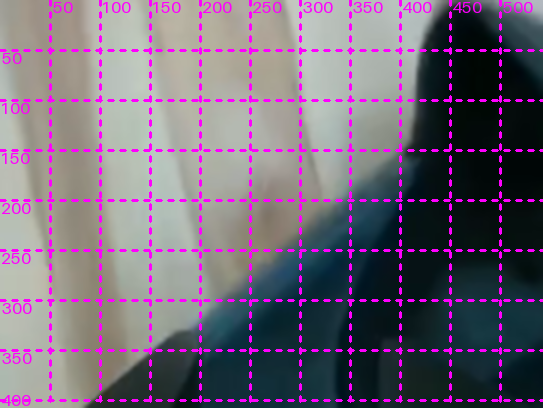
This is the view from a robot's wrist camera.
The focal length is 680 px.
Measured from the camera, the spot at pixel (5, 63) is 21.7 cm away.
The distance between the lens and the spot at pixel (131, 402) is 7.7 cm.
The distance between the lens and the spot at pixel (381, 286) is 20.7 cm.
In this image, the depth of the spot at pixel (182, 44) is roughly 22.4 cm.
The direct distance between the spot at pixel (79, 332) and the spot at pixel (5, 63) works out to 9.0 cm.
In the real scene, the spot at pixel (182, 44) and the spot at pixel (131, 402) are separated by 16.6 cm, point to point.
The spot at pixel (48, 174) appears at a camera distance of 21.3 cm.
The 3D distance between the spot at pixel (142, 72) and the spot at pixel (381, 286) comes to 10.3 cm.
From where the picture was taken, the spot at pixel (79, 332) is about 20.8 cm away.
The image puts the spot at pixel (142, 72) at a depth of 22.2 cm.
